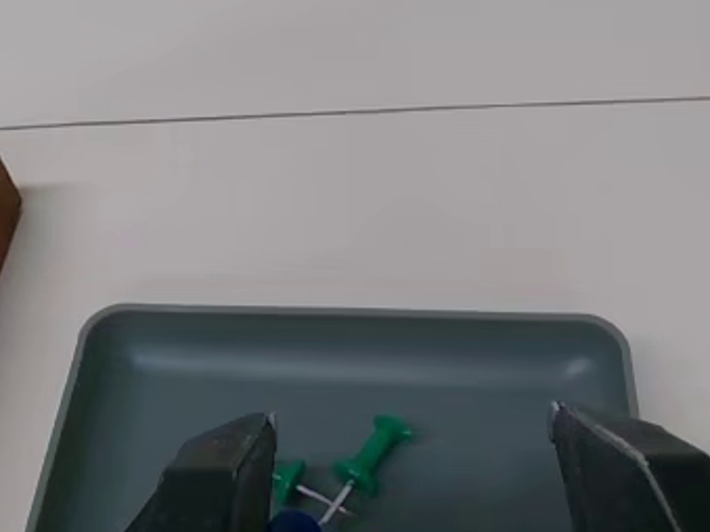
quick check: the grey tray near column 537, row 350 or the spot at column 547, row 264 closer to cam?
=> the grey tray near column 537, row 350
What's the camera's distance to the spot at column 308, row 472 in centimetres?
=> about 14 centimeters
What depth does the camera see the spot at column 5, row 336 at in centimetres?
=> about 16 centimeters
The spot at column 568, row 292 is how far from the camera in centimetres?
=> about 17 centimeters
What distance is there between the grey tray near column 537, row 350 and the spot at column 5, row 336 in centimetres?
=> about 10 centimeters
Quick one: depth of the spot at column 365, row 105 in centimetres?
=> about 20 centimeters
